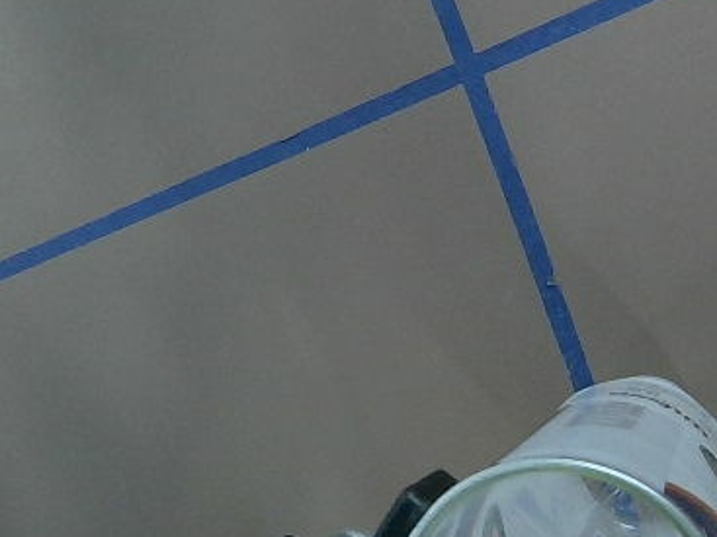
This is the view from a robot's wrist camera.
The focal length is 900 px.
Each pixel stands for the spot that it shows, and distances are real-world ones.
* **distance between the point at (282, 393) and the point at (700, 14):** 26.2 cm
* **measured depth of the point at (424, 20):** 40.8 cm
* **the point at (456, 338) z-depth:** 42.3 cm
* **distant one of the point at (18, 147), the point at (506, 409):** the point at (18, 147)
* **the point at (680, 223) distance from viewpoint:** 38.2 cm
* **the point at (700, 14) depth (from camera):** 36.9 cm
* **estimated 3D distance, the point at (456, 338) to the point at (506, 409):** 4.0 cm
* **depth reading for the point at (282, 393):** 45.8 cm
